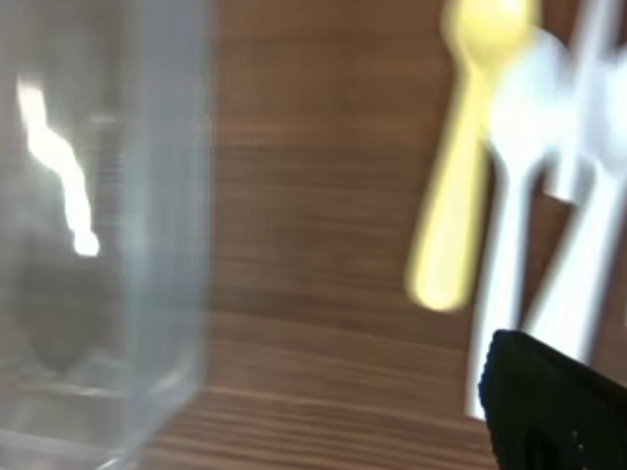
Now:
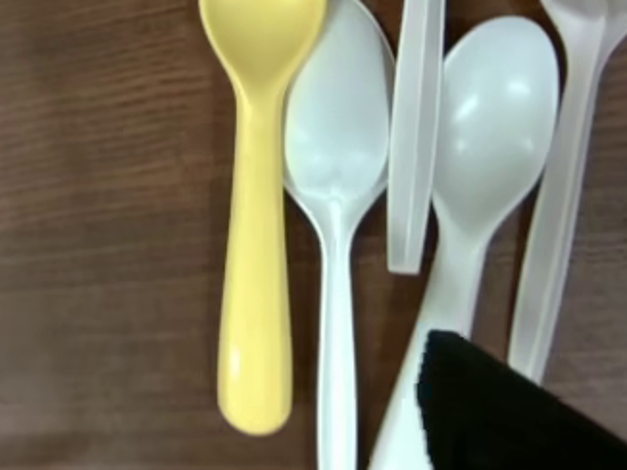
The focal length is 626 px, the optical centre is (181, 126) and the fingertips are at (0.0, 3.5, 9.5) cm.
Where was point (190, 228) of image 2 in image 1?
[413, 161]
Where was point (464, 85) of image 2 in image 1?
[619, 83]
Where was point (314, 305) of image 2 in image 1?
[492, 218]
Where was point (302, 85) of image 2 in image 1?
[508, 73]
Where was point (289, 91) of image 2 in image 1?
[498, 75]
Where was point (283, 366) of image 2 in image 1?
[465, 256]
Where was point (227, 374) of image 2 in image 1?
[417, 265]
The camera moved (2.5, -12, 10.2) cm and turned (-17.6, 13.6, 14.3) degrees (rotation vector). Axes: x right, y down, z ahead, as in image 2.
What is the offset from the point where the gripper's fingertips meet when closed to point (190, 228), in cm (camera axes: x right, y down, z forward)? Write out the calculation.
Match in image 1: (413, 161)
Lens distortion: small
With the camera's turn undone = (413, 161) rotated by (17.6, -13.6, -14.3) degrees = (239, -70)
Disparity in y = -70 − 228 = -298 px
Pixels from centre = -70 − 126 = -196 px
Depth = (focal length × move down − pixels from centre × move ahead) ÷ disparity = (626 × (-12) − (-196) × 10.2) ÷ (-298) = (-7512 − (-1999.2)) ÷ (-298) = -5512.8 ÷ (-298) = 18.5 cm
Right of the camera = (x − centre x) × depth ÷ focal length = (190 − 181) × 18.5 ÷ 626 = 0.3 cm
Down from the camera = (y − centre y) × depth ÷ focal length = (228 − 126) × 18.5 ÷ 626 = 3.0 cm
Offset = (right, down, depth) − fingertips = (0.3, 3.0, 18.5) − (0.0, 3.5, 9.5) = (0.3, -0.5, 9.0) cm
Is that point where the fingertips would close? no
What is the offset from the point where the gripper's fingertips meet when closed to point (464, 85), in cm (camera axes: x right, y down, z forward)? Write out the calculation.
Match in image 1: (619, 83)
Lens distortion: small
With the camera's turn undone = (619, 83) rotated by (17.6, -13.6, -14.3) degrees = (409, -190)
Disparity in y = -190 − 85 = -275 px
Pixels from centre = -190 − 126 = -316 px
Depth = (focal length × move down − pixels from centre × move ahead) ÷ disparity = (626 × (-12) − (-316) × 10.2) ÷ (-275) = (-7512 − (-3223.2)) ÷ (-275) = -4288.8 ÷ (-275) = 15.6 cm
Right of the camera = (x − centre x) × depth ÷ focal length = (464 − 181) × 15.6 ÷ 626 = 7.1 cm
Down from the camera = (y − centre y) × depth ÷ focal length = (85 − 126) × 15.6 ÷ 626 = -1.0 cm
Offset = (right, down, depth) − fingertips = (7.1, -1.0, 15.6) − (0.0, 3.5, 9.5) = (7.1, -4.5, 6.1) cm
Is that point where the fingertips would close? no
